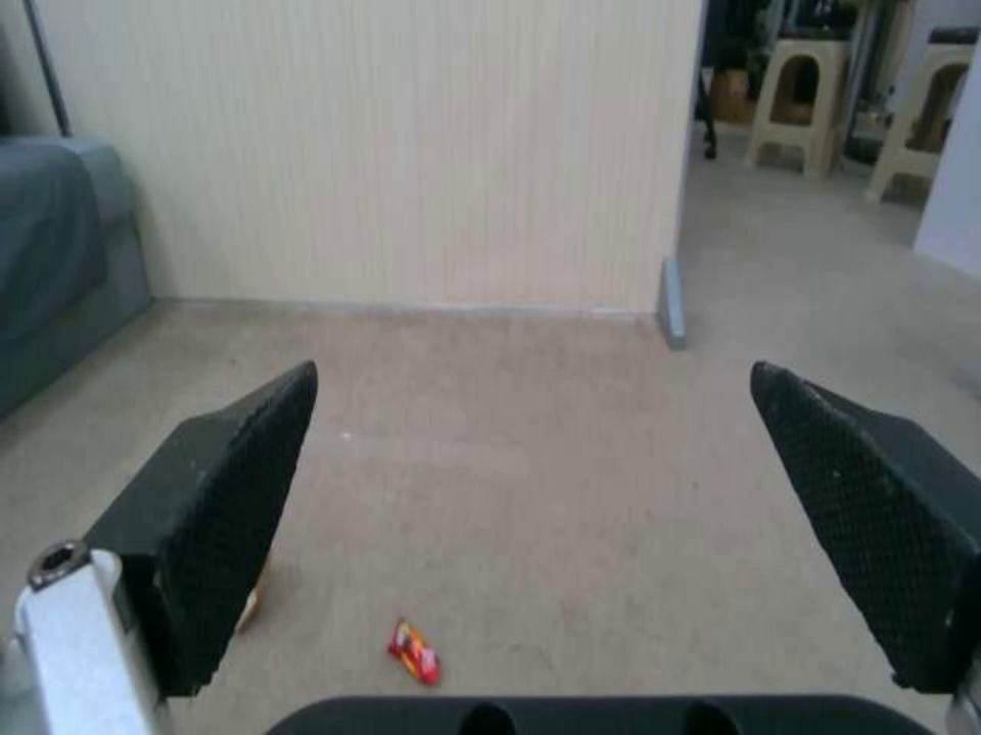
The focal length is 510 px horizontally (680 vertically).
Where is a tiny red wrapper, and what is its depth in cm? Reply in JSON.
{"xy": [414, 652], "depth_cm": 52.8}
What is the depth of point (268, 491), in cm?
9.9
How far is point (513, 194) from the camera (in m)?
1.09
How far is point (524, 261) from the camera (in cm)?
115.0
